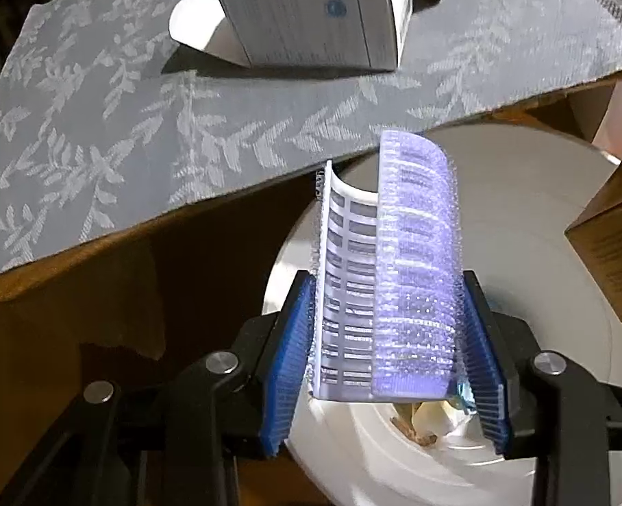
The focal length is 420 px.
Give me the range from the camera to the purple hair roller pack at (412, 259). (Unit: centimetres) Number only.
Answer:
9.7
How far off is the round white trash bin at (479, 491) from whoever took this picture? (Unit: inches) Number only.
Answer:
9.9
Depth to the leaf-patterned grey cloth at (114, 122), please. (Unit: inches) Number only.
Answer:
7.8
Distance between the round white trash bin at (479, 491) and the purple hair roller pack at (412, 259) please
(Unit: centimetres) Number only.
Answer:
24.9
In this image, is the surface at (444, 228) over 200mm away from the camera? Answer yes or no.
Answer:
No
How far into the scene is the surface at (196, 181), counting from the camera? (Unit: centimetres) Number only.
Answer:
16.6
